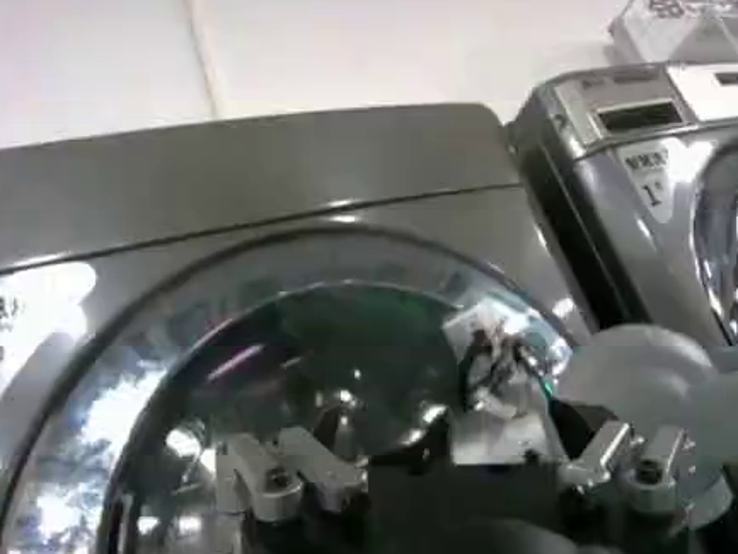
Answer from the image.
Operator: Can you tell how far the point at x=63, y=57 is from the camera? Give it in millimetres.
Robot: approximately 1559 millimetres
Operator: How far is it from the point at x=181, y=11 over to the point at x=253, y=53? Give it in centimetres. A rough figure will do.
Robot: approximately 25 centimetres
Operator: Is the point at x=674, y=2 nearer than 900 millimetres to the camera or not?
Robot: nope
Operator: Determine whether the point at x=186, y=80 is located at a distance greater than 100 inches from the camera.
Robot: nope
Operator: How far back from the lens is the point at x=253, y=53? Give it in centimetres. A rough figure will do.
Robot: approximately 172 centimetres
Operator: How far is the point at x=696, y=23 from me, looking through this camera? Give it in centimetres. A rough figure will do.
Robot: approximately 209 centimetres
